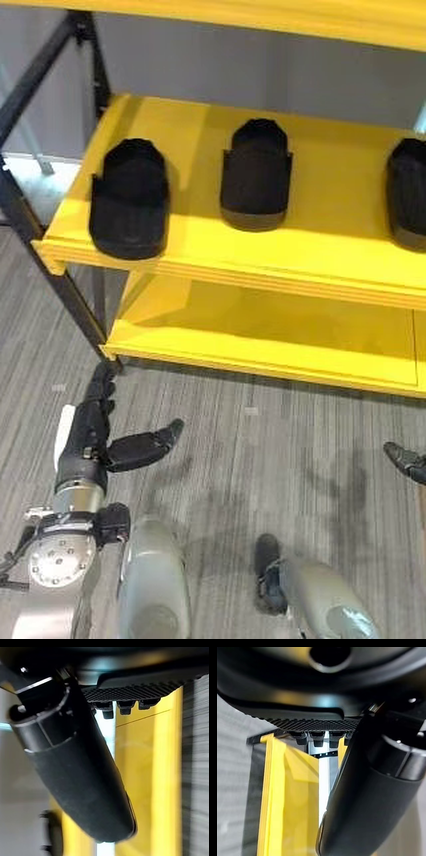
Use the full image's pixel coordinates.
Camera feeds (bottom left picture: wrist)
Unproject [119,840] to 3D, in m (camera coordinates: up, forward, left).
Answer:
(-0.065, 0.109, -0.011)

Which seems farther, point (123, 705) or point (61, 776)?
point (123, 705)

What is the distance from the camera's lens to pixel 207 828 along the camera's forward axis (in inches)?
26.04

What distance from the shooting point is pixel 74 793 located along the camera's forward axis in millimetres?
68

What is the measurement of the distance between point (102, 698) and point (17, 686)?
0.155 ft

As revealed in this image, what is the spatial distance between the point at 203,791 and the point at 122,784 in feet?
2.536

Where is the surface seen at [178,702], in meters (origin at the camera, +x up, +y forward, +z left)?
(0.211, 0.646, -0.318)

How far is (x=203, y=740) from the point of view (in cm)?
71.0

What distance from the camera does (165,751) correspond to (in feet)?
2.137

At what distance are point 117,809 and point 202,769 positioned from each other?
765 mm

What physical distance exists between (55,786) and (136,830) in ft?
0.287

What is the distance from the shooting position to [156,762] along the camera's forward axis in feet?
2.247

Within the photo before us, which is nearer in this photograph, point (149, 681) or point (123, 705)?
point (149, 681)

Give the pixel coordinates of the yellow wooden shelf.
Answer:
[149,781]

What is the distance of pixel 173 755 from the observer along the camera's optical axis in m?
0.626

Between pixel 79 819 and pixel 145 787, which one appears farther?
pixel 145 787

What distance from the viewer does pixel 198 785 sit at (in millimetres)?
710

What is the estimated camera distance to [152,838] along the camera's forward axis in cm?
68.1
